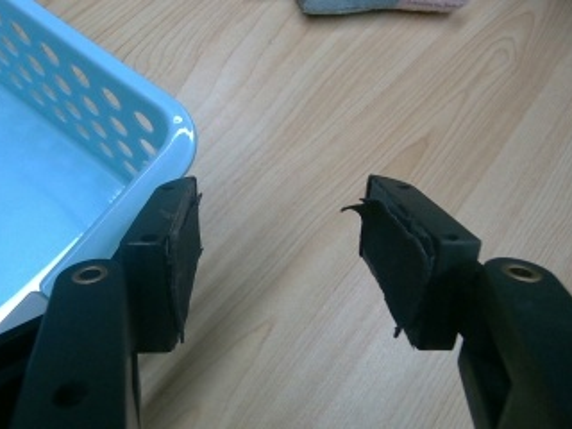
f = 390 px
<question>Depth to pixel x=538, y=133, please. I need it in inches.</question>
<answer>10.1 in</answer>
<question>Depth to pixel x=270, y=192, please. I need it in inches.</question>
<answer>8.1 in</answer>
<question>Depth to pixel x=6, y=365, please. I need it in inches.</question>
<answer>2.5 in</answer>
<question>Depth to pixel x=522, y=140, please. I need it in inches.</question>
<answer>9.9 in</answer>
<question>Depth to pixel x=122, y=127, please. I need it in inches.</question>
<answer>5.6 in</answer>
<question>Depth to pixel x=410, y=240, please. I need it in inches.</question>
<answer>3.4 in</answer>
